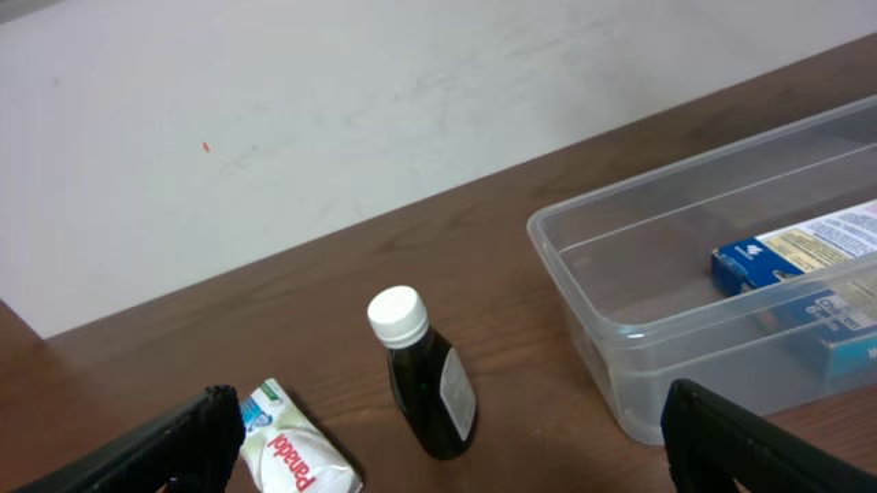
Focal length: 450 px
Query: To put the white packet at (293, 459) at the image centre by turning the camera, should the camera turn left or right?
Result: Left.
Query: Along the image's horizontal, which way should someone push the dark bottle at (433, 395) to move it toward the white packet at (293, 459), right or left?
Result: Left.
